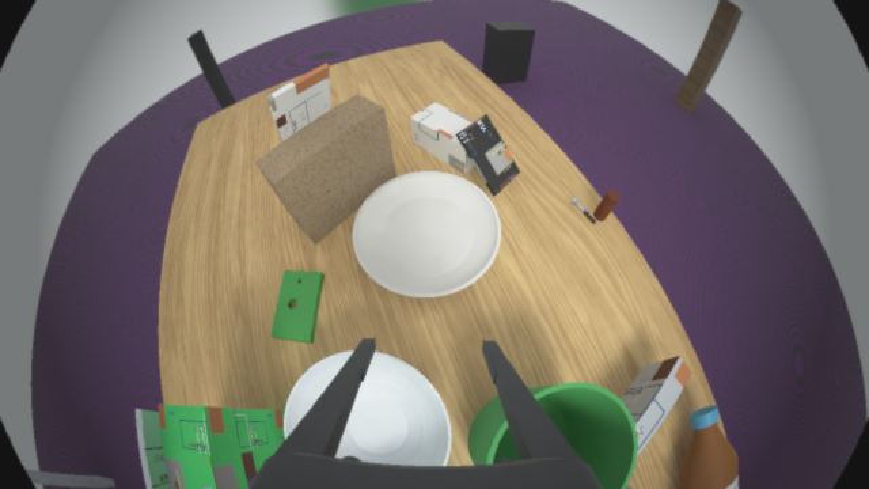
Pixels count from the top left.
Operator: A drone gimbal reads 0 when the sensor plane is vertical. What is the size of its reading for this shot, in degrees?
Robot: 61
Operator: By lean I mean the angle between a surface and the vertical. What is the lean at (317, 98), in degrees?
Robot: 22
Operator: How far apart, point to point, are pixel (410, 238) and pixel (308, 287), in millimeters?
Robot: 112
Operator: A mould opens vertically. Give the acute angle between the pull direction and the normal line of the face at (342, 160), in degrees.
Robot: 90
